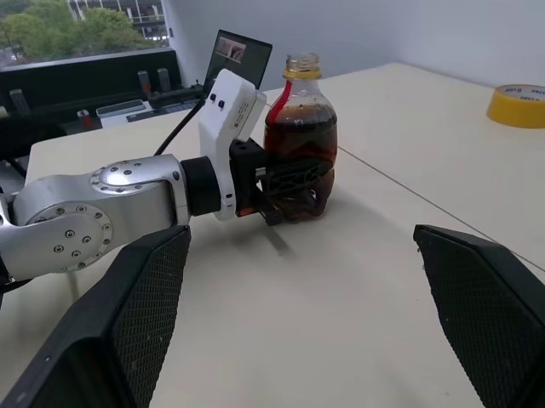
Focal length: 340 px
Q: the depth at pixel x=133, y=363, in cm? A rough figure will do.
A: 6 cm
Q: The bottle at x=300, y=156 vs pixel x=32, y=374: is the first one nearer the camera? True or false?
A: false
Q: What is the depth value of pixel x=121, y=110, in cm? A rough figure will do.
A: 97 cm
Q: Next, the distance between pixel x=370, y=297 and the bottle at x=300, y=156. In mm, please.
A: 136 mm
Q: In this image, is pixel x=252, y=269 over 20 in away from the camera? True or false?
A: false
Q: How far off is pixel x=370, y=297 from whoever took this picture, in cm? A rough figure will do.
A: 27 cm
